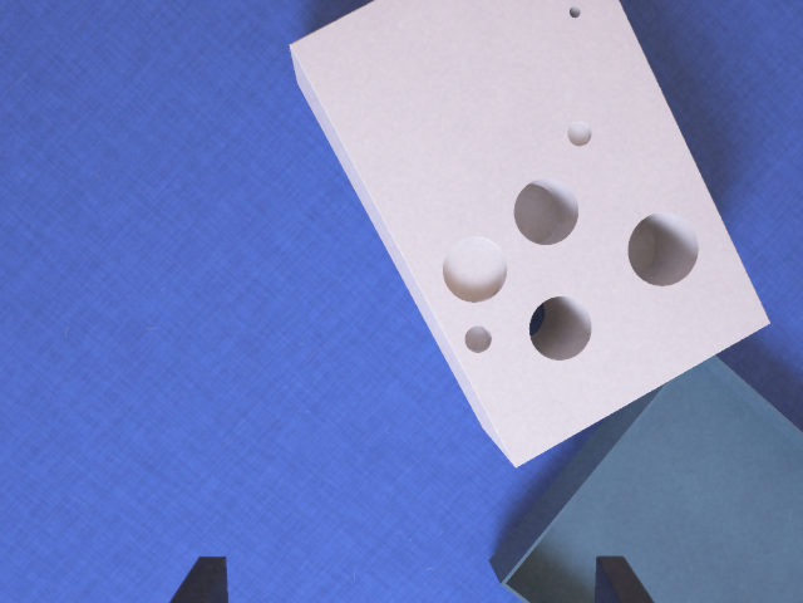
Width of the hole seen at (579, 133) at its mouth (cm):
1.0 centimeters
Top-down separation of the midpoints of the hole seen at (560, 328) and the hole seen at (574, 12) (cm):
12.7 centimeters
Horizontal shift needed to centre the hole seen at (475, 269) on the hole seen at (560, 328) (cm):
4.3 centimeters
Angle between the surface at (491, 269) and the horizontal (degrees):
0°
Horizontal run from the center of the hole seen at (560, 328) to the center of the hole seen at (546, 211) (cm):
4.8 centimeters
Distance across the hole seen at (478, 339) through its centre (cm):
1.1 centimeters
